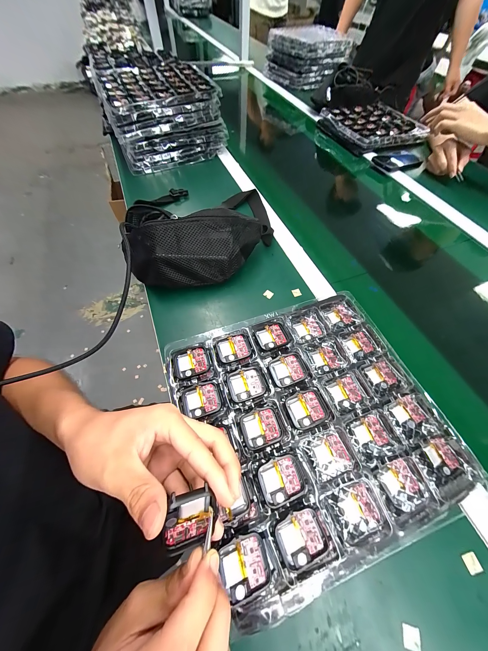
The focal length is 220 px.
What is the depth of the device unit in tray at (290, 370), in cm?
27.4
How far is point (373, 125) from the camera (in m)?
0.755
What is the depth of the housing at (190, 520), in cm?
15.5
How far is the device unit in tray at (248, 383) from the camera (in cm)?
26.5
